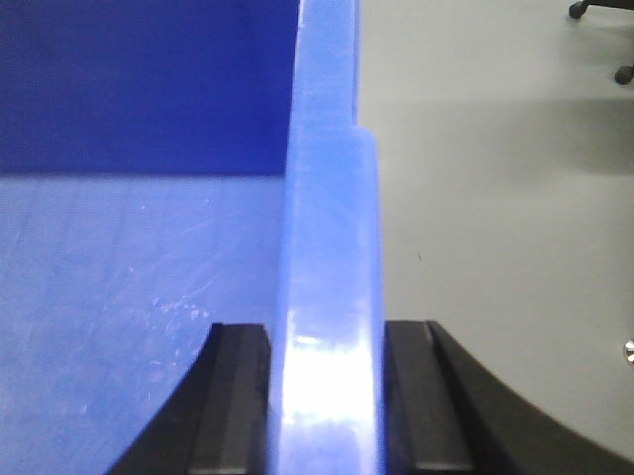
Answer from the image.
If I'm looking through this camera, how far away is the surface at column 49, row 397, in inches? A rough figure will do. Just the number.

10

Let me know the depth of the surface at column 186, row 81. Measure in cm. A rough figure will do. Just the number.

23

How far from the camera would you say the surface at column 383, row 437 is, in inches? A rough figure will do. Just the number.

4

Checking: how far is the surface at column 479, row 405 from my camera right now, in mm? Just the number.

78

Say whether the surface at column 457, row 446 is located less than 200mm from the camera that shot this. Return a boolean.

True

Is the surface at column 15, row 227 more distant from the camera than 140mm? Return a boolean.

True

